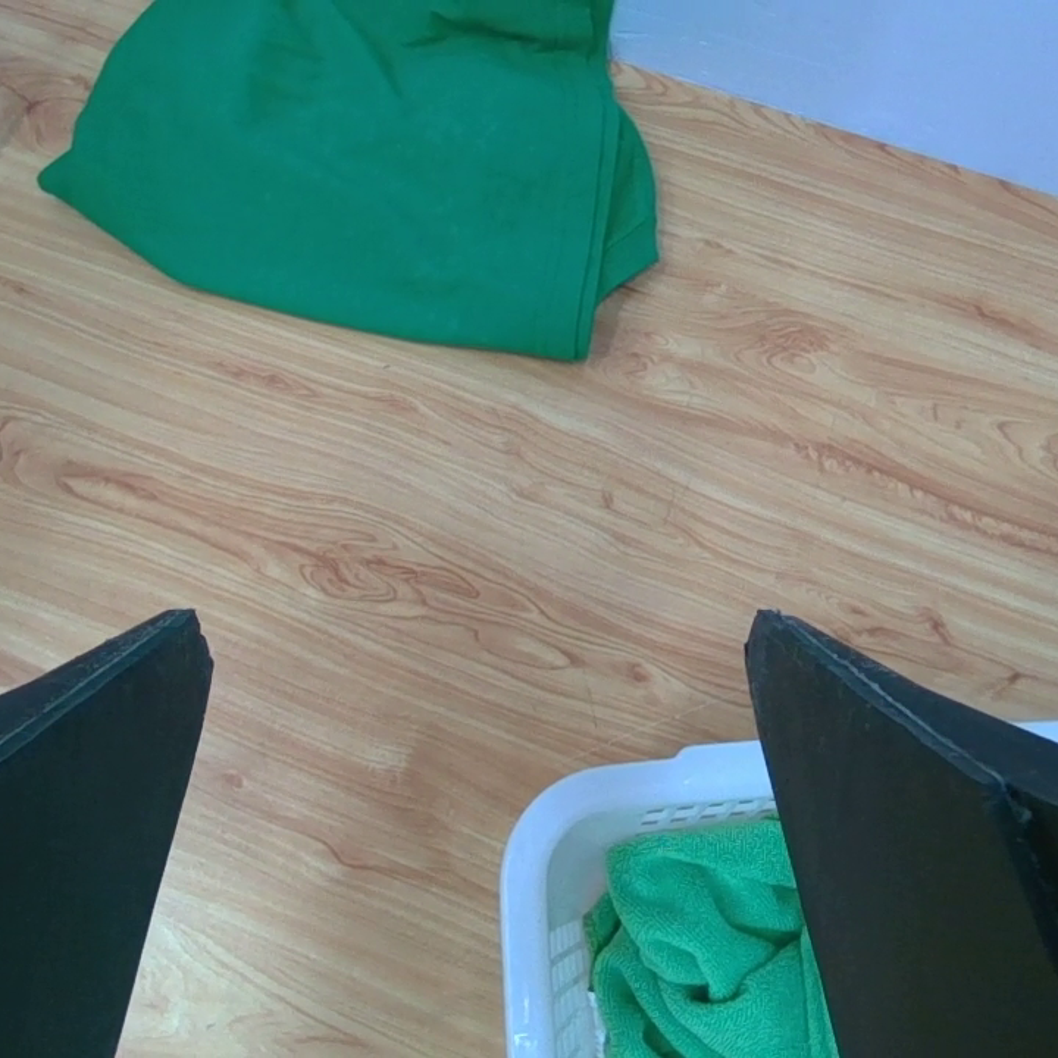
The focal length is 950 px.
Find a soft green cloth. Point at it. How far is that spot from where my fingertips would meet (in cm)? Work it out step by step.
Where the fingertips would meet: at (477, 635), depth: about 14.9 cm
Soft green cloth: at (359, 159), depth: about 48.4 cm
Ahead = object depth - fingertip depth = 48.4 - 14.9 = 33.5 cm
Right of the fingertips: about -6.2 cm
Down from the fingertips: about -20.5 cm
Straight-line distance = sqrt(ahead^2 + right^2 + down^2) = sqrt(33.5^2 + (-6.2)^2 + (-20.5)^2) = 39.8 cm
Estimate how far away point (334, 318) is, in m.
0.48
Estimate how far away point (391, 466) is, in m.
0.46
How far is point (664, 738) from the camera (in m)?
0.42
